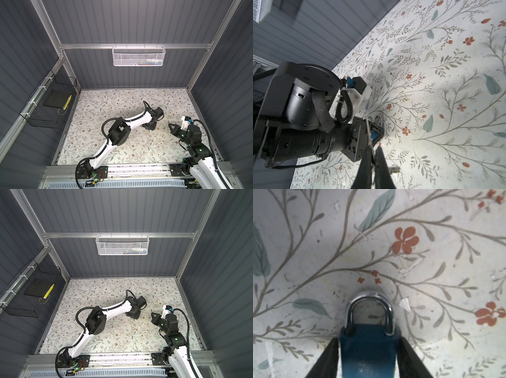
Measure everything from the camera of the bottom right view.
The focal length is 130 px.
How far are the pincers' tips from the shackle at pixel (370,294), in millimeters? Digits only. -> 39
